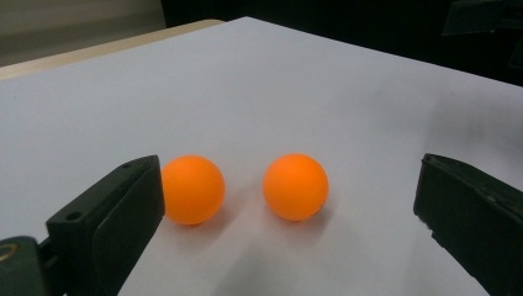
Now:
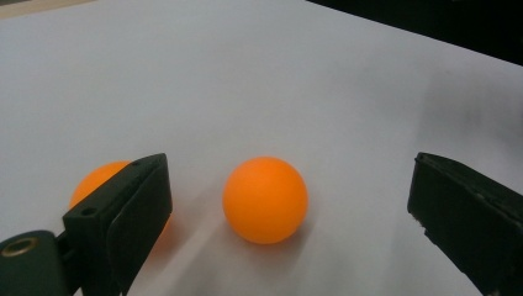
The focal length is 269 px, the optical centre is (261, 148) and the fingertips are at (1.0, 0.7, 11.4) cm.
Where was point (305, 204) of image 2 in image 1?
[326, 190]
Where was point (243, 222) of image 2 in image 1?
[278, 204]
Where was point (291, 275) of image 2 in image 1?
[316, 247]
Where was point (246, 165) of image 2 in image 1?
[280, 159]
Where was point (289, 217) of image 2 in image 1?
[313, 200]
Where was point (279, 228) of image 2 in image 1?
[305, 208]
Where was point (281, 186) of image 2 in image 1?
[308, 173]
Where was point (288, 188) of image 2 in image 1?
[312, 177]
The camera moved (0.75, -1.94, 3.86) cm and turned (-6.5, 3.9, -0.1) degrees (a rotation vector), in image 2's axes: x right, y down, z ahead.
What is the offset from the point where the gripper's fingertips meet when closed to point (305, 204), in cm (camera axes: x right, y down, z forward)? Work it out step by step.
Same point in image 1: (326, 190)
Lens distortion: small
Corrected for the turn = (326, 190) rotated by (6.5, -3.9, 0.1) degrees = (306, 159)
Shift in y = 159 - 204 = -45 px
Pixels from centre = 159 - 148 = 11 px
Depth = (focal length * move down - pixels from centre * move ahead) / shift = (269 * (-1.94) - 11 * 3.86) / (-45) = (-521.86 - 42.46) / (-45) = -564.32 / (-45) = 12.5 cm
Right of the camera = (x - centre x) * depth / focal length = (305 - 261) * 12.5 / 269 = 2.0 cm
Down from the camera = (y - centre y) * depth / focal length = (204 - 148) * 12.5 / 269 = 2.6 cm
Offset = (right, down, depth) - fingertips = (2.0, 2.6, 12.5) - (1.0, 0.7, 11.4) = (1.0, 1.9, 1.1) cm
Between the fingers? no
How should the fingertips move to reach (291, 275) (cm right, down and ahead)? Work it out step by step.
Same point in image 1: (316, 247)
Lens distortion: small
Corrected for the turn = (316, 247) rotated by (6.5, -3.9, 0.1) degrees = (295, 213)
Shift in y = 213 - 275 = -62 px
Pixels from centre = 213 - 148 = 65 px
Depth = (focal length * move down - pixels from centre * move ahead) / shift = (269 * (-1.94) - 65 * 3.86) / (-62) = (-521.86 - 250.9) / (-62) = -772.76 / (-62) = 12.5 cm
Right of the camera = (x - centre x) * depth / focal length = (291 - 261) * 12.5 / 269 = 1.4 cm
Down from the camera = (y - centre y) * depth / focal length = (275 - 148) * 12.5 / 269 = 5.9 cm
Offset = (right, down, depth) - fingertips = (1.4, 5.9, 12.5) - (1.0, 0.7, 11.4) = (0.4, 5.2, 1.1) cm
Between the fingers? no
